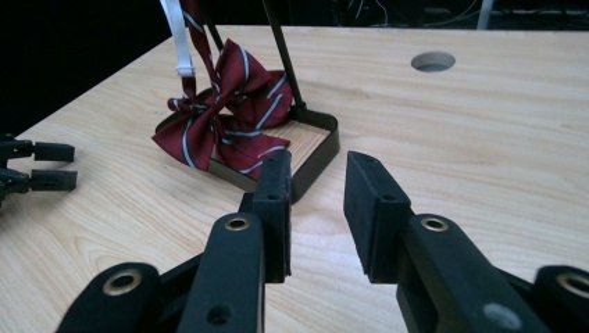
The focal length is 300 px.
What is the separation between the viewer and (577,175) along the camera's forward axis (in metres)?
0.222

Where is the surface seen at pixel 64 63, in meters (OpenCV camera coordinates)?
(-0.666, -0.300, 0.869)

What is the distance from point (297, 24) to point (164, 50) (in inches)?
47.96

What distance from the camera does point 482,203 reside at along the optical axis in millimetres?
223

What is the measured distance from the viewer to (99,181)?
35.2 centimetres

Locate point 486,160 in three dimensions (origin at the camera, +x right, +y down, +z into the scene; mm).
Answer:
(160, -5, 249)

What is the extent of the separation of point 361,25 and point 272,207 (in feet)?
6.403

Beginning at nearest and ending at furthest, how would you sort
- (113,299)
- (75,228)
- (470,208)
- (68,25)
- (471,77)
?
(113,299)
(470,208)
(75,228)
(471,77)
(68,25)

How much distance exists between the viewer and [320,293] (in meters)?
0.205

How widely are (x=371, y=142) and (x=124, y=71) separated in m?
0.518

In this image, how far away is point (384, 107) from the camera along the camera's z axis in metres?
0.326

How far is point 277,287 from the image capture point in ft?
0.703

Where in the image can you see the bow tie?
(224,113)

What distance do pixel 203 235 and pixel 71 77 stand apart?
0.919 m

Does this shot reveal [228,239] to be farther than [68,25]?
No

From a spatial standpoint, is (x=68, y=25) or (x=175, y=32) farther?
(x=68, y=25)

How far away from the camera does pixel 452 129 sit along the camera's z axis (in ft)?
0.921

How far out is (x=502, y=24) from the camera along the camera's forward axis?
63.76 inches
